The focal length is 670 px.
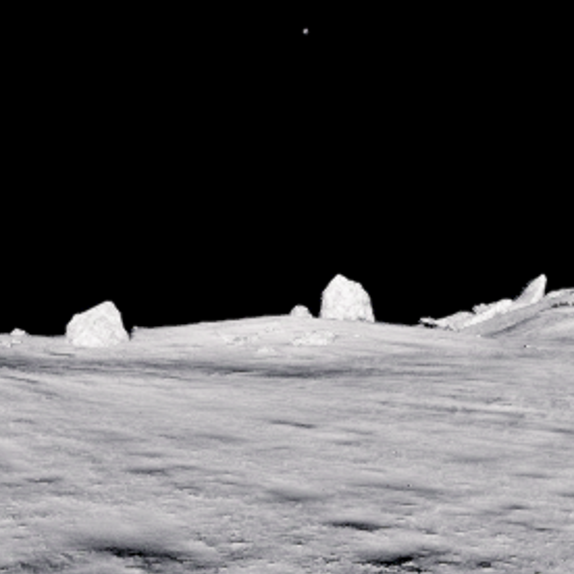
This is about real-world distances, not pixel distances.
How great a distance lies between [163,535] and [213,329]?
3269 centimetres

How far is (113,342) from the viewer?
36.1 metres

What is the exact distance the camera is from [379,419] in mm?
14649

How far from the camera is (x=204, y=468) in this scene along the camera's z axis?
9304 mm

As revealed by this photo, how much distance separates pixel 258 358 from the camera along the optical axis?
30.3m

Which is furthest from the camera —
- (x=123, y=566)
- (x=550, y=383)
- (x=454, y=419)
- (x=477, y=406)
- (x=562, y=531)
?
(x=550, y=383)

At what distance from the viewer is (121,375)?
19820mm

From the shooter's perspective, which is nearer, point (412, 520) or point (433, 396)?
point (412, 520)

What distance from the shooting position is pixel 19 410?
515 inches

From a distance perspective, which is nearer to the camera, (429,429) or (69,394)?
(429,429)

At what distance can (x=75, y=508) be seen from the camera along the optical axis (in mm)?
7146

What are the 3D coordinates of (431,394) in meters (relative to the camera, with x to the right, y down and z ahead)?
(4.19, 3.26, 19.03)

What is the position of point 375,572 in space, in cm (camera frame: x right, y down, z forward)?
(78, 258, 567)

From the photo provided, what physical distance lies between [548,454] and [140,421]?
25.1ft

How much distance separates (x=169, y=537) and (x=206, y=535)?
1.22ft

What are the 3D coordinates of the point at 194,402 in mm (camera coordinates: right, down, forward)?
(-2218, 2896, 15773)

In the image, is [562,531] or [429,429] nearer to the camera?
[562,531]

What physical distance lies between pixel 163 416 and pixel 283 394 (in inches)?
199

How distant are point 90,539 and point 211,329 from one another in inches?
1295

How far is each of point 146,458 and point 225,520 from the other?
3165mm

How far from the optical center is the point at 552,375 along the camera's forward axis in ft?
84.0

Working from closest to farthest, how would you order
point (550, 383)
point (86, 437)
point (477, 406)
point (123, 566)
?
point (123, 566), point (86, 437), point (477, 406), point (550, 383)

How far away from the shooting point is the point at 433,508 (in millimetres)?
7853
